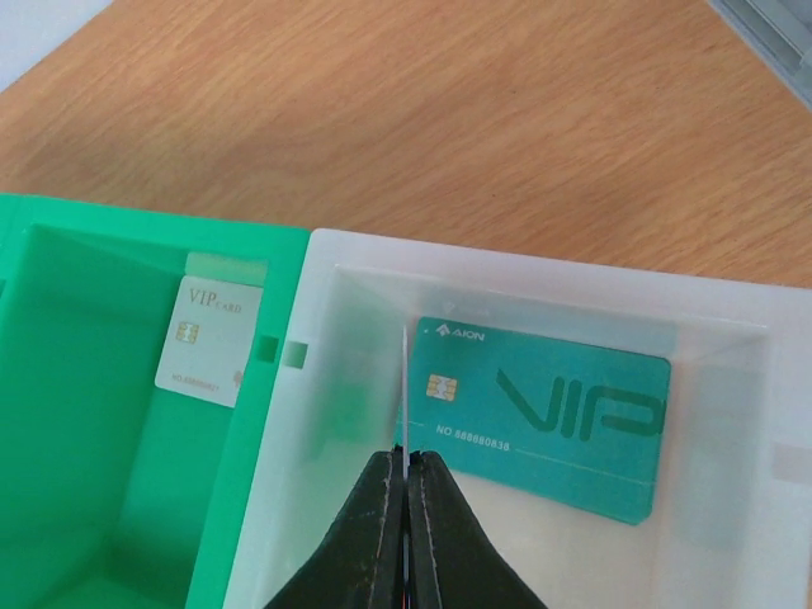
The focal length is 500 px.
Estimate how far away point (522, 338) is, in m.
0.181
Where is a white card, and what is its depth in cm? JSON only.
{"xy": [209, 336], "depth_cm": 22.6}
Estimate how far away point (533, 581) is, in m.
0.172
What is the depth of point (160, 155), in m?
0.269
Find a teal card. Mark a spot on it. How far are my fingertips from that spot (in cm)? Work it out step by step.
Where the fingertips would meet: at (405, 477), depth ≈ 9.5 cm
Teal card: at (556, 419), depth ≈ 17.2 cm
Forward = object depth − fingertip depth = 17.2 − 9.5 = 7.7 cm
Right of the fingertips ≈ 5.3 cm
Down from the fingertips ≈ 0.7 cm
Total distance = √(forward² + right² + down²) = √(7.7² + 5.3² + 0.7²) = 9.4 cm
